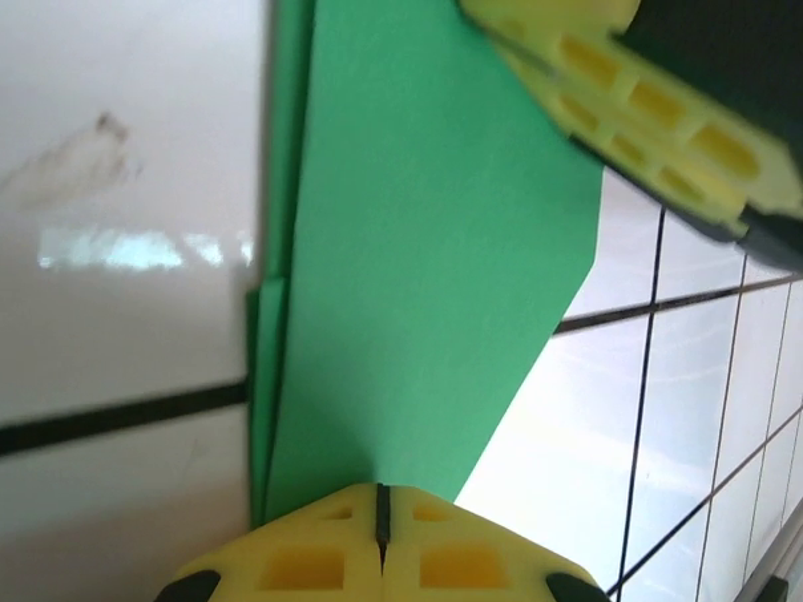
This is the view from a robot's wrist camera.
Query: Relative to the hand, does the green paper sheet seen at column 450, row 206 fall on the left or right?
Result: right
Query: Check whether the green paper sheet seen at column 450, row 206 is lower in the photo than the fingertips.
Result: no
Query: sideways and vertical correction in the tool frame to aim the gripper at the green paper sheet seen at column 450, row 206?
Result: right 0.012 m; up 0.048 m
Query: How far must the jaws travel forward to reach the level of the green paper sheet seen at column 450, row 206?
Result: 0.028 m
